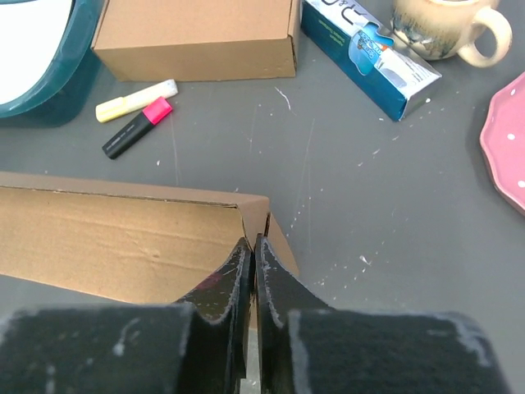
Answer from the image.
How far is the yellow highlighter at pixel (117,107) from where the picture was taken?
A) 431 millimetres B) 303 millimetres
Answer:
A
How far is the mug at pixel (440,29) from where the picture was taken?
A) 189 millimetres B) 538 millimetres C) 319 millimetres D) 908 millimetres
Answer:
C
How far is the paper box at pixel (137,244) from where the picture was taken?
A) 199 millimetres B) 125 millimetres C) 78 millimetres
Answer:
A
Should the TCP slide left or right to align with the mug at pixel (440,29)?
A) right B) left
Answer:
A
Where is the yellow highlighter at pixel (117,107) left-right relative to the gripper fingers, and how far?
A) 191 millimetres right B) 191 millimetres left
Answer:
B
